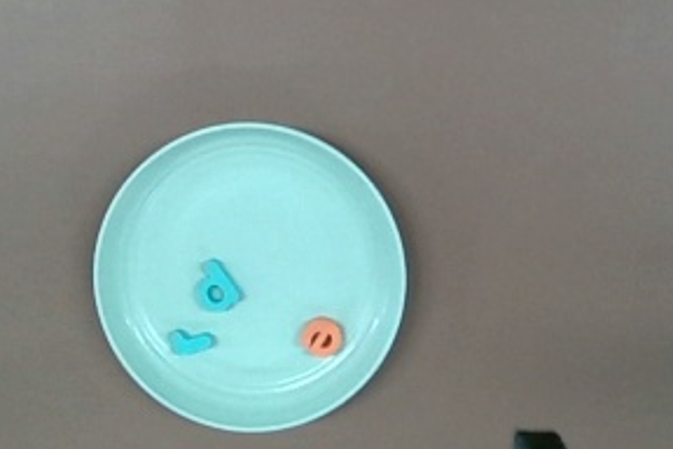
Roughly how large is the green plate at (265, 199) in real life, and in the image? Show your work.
Real span ≈ 19.9 cm
Edges: (94, 278), (405, 278)
Span in pixels = 405 - 94 = 311 px
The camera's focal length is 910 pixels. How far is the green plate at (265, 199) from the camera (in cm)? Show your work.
Depth = focal length * real span / span in pixels = 910 * 19.9 / 311 = 58.2 cm
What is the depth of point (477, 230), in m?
0.584
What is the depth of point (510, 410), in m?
0.590
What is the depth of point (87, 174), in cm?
60.0
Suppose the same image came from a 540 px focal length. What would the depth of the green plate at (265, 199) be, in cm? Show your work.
Depth = focal length * real span / span in pixels = 540 * 19.9 / 311 = 34.6 cm
